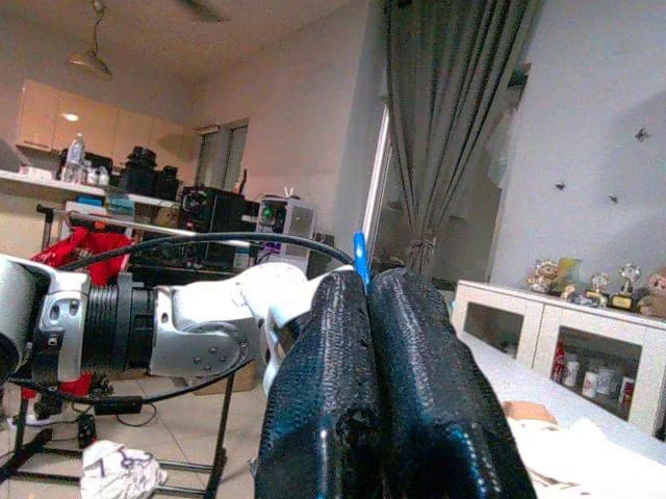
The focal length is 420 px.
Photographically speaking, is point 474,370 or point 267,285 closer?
point 474,370

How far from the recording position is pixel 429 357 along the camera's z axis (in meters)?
0.063

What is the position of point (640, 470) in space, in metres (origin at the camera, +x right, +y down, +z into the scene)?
(0.339, 0.248, 0.461)

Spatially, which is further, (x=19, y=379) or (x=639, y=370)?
(x=639, y=370)

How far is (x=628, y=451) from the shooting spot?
0.484m

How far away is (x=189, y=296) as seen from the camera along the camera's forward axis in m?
0.283

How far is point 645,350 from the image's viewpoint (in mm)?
1119

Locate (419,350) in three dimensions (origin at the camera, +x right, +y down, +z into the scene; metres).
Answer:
(0.013, 0.016, 0.065)

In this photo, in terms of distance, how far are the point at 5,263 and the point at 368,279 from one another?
241 mm

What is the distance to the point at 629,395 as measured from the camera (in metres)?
1.173

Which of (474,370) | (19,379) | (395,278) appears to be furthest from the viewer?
(19,379)

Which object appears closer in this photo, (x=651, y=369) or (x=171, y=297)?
(x=171, y=297)

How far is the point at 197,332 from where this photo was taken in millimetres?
271

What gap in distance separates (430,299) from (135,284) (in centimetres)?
25.1

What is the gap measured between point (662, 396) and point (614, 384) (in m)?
0.148

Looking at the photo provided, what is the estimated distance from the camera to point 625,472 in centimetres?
46.1

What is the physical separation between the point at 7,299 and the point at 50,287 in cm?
2.6

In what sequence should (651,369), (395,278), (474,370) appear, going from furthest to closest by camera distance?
1. (651,369)
2. (395,278)
3. (474,370)

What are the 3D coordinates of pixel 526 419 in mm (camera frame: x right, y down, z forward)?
(269, 243, 580)

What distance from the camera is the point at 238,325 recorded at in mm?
281

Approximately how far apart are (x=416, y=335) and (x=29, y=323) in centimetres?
26.5

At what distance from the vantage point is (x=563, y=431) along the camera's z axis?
52.5 centimetres

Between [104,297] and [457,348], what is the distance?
0.252 meters
